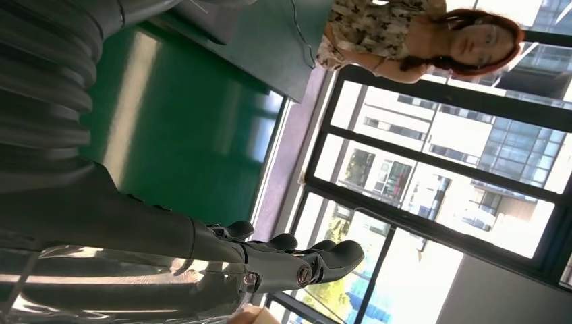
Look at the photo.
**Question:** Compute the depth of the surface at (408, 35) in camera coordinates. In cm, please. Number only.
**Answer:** 98.7

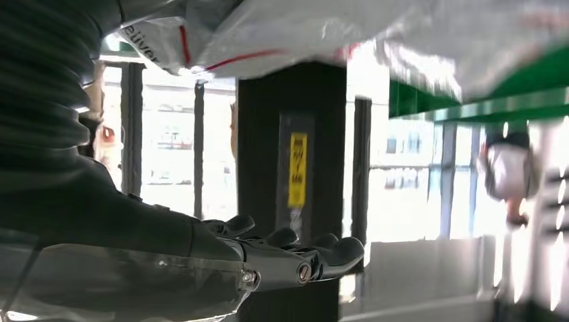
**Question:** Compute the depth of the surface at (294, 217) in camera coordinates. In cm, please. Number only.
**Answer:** 34.9

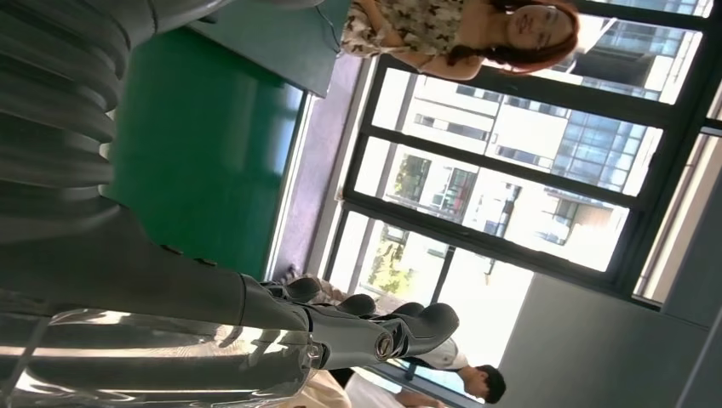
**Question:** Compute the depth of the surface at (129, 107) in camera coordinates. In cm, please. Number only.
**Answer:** 38.8

